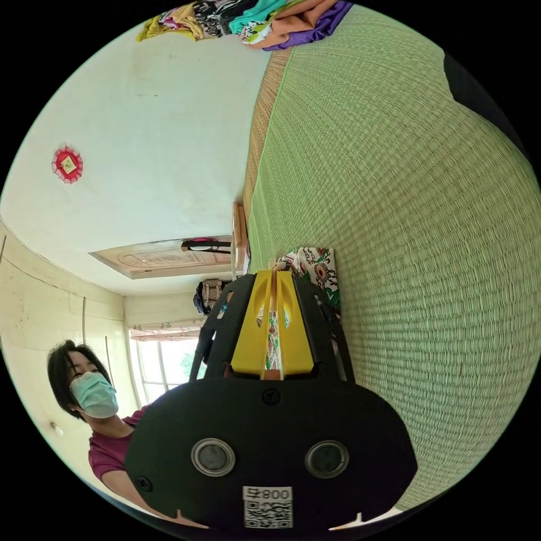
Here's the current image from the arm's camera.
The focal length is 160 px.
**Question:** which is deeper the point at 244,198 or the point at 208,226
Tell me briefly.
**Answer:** The point at 208,226 is further away.

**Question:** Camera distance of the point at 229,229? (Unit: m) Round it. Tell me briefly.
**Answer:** That's 1.40 m.

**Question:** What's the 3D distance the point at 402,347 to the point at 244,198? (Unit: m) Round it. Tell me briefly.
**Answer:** ~1.05 m

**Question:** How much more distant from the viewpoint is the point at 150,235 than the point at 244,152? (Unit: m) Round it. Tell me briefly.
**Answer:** 0.51 m.

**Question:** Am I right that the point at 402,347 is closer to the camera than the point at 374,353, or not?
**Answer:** yes

